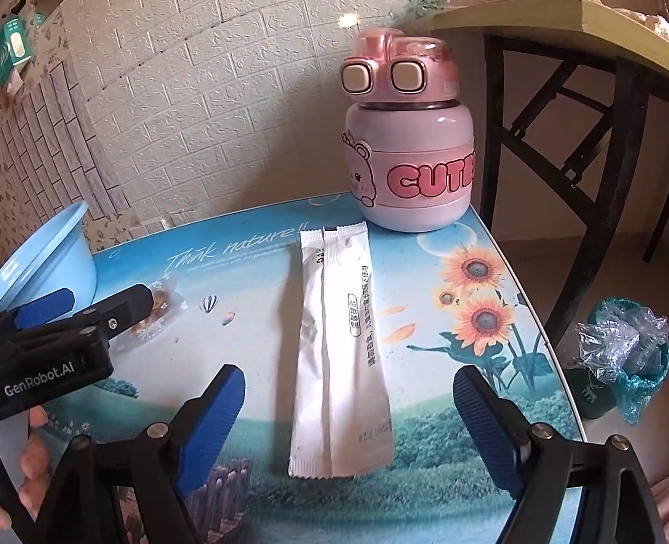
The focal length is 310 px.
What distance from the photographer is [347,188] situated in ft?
2.620

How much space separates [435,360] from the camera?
153 mm

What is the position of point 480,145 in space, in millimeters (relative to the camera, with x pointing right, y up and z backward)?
(376, 335, -679)

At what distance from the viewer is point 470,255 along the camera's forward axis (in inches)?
8.29

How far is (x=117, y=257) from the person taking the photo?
13.27 inches

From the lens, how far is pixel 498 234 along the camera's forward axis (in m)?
0.861

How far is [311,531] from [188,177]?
88.0 cm

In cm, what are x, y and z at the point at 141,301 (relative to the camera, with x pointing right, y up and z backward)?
(-10.4, -1.5, -14.0)

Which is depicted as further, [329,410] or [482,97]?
[482,97]

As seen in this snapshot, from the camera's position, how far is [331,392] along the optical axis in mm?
139

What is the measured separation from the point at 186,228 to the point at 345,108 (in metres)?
0.500

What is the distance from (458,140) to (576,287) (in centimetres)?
32.3

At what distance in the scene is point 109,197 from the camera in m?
0.800

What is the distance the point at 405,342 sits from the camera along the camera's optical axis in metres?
0.166

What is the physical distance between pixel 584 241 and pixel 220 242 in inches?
17.63

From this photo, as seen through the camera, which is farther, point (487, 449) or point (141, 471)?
point (487, 449)

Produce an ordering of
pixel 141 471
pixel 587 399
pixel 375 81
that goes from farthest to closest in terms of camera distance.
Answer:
pixel 587 399
pixel 375 81
pixel 141 471

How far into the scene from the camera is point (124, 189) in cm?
78.6

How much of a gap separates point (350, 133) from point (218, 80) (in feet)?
1.983

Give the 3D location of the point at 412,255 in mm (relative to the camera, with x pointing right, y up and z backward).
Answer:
(58, 13, -222)

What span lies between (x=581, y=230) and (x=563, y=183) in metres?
0.712

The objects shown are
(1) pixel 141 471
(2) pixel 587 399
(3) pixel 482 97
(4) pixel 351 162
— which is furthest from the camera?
(3) pixel 482 97

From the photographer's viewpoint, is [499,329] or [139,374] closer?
[499,329]
